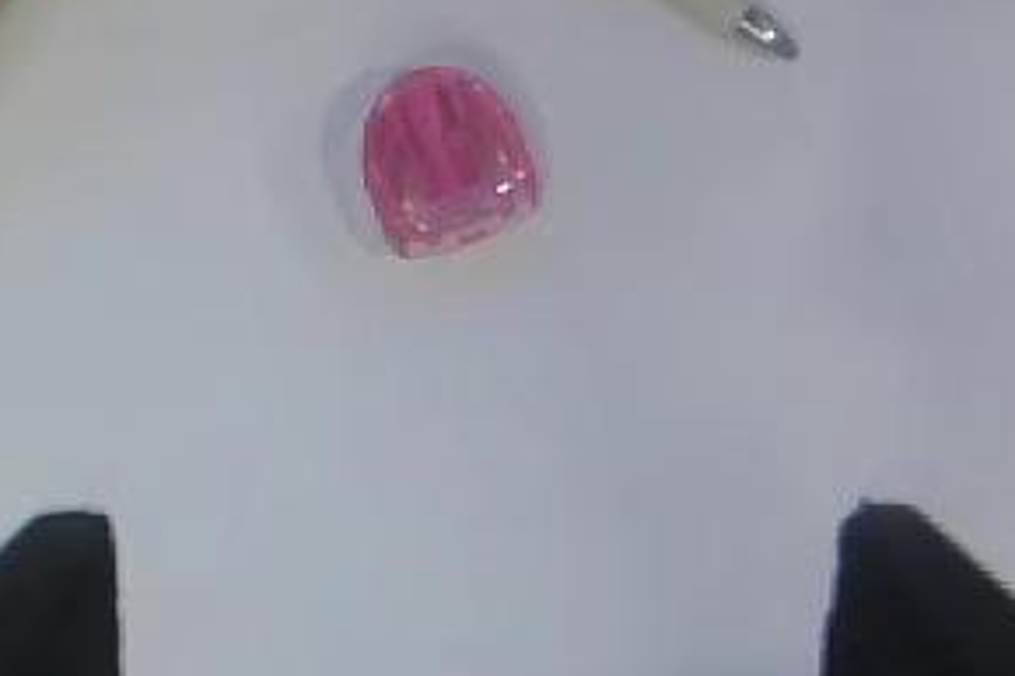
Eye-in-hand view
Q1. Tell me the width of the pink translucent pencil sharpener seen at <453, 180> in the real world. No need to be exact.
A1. It measures about 4 cm.

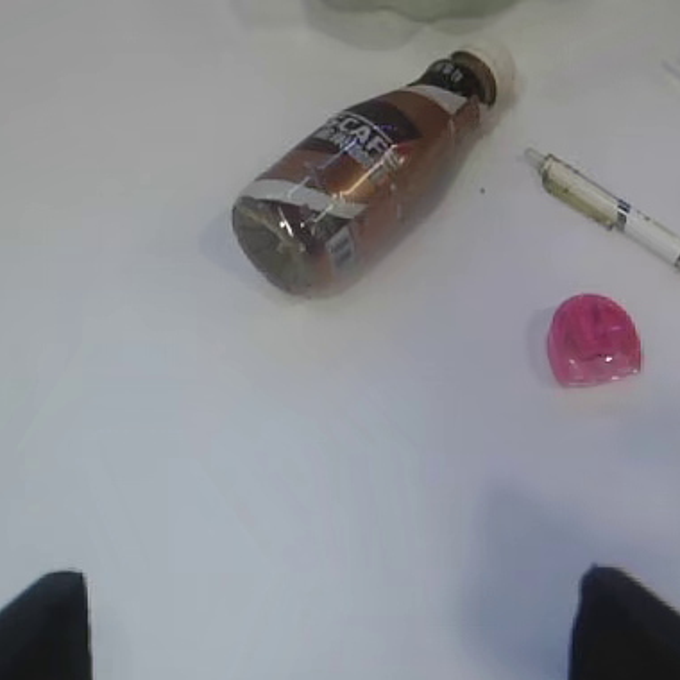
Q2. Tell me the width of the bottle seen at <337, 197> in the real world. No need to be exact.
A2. It measures about 6 cm.

